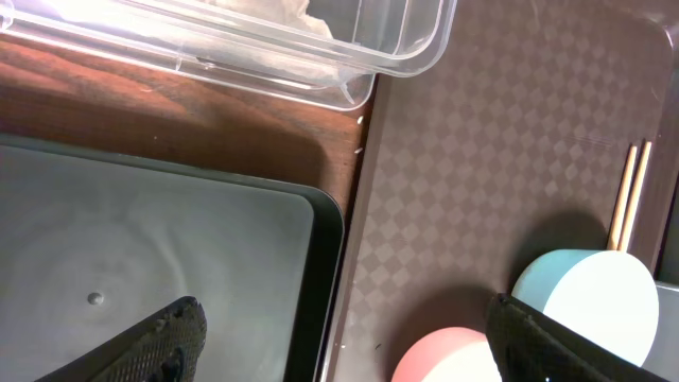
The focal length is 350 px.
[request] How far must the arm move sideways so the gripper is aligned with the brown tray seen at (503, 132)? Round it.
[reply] 13 centimeters to the right
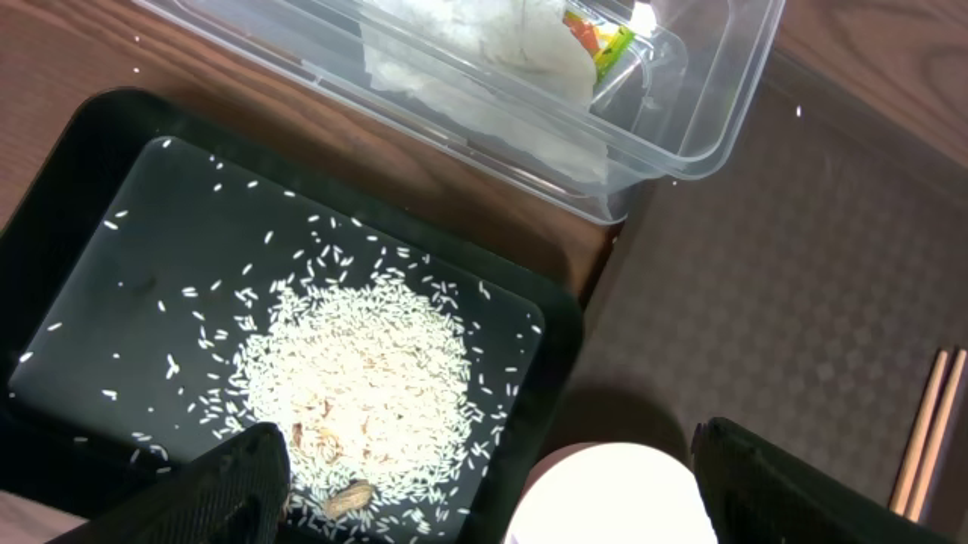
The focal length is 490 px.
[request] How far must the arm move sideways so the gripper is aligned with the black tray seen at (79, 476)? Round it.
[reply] 20 centimeters to the left
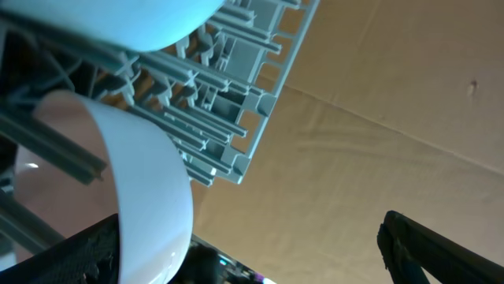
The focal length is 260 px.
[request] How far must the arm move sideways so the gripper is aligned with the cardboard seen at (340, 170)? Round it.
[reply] 17 centimeters to the right
